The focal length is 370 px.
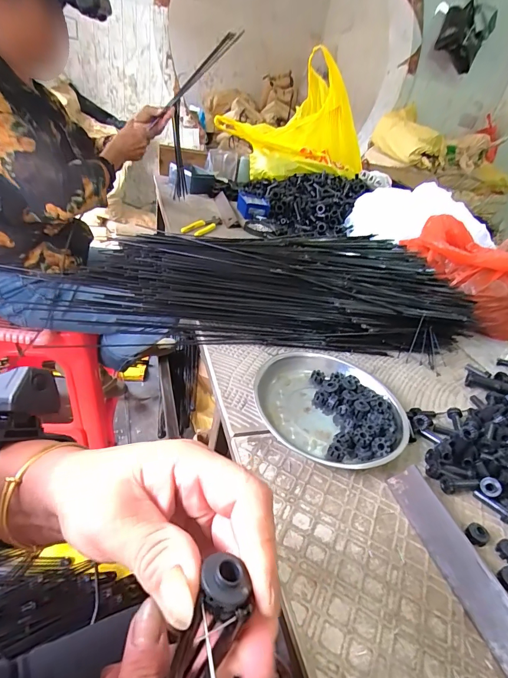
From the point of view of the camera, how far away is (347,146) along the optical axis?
1.343 m

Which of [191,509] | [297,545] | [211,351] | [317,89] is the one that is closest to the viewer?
[191,509]

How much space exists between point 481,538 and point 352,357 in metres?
0.293

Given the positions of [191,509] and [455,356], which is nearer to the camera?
[191,509]

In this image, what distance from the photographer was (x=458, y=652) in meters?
0.274

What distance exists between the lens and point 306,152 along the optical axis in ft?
4.130

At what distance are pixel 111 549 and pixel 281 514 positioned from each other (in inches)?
8.78

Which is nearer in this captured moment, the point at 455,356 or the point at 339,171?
the point at 455,356

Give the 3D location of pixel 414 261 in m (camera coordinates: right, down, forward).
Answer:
(0.314, -0.152, 0.718)

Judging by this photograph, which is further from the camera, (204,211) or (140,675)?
(204,211)

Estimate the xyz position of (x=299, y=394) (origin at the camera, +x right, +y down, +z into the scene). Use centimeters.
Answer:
(5.9, 7.3, 48.2)

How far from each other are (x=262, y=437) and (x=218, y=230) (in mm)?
694

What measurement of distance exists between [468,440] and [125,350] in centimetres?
92.7

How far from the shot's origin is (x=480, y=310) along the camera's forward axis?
738mm

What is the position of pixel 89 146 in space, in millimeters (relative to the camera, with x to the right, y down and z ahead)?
(-482, -563, 1072)

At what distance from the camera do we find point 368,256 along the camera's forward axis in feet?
2.319

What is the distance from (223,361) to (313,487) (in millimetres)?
213

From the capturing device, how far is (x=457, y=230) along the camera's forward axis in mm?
905

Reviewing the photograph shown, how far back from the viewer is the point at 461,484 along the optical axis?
397 mm

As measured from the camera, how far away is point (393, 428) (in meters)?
0.436

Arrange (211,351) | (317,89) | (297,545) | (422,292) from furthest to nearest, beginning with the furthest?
1. (317,89)
2. (422,292)
3. (211,351)
4. (297,545)

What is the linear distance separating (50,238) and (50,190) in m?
0.182

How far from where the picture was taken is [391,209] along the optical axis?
1081 millimetres
